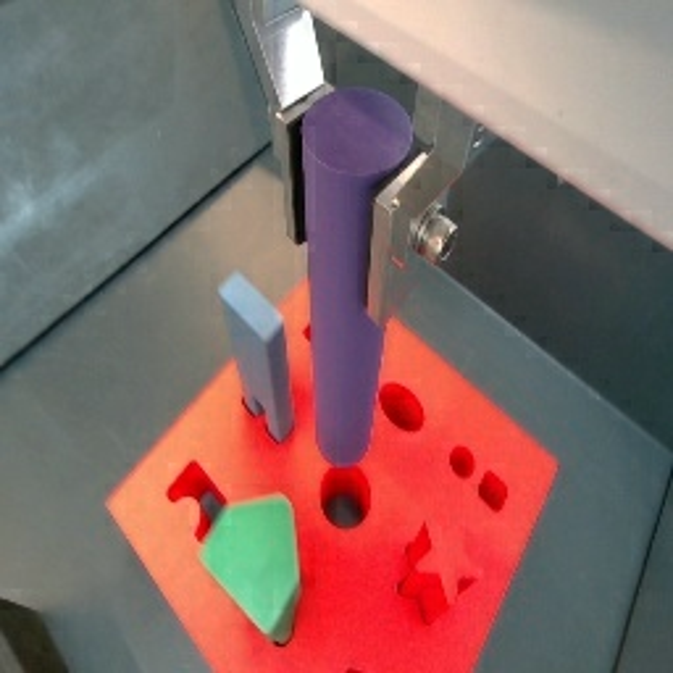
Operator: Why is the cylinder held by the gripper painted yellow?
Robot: It's purple, not yellow.
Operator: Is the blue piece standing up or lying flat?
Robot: The blue piece is standing upright.
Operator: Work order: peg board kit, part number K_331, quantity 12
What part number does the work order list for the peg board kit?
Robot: The work order lists part number K_331.
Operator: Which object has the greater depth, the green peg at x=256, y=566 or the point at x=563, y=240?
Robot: point at x=563, y=240
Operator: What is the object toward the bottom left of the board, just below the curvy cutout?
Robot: It is a green block with an angular, pointed top face.
